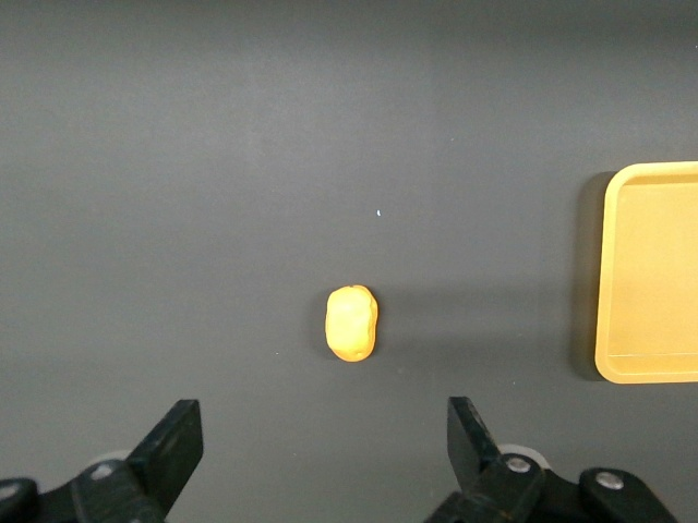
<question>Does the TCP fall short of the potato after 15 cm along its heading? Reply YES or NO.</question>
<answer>YES</answer>
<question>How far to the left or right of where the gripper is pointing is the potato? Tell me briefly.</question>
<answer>From here, 0.9 cm to the right.</answer>
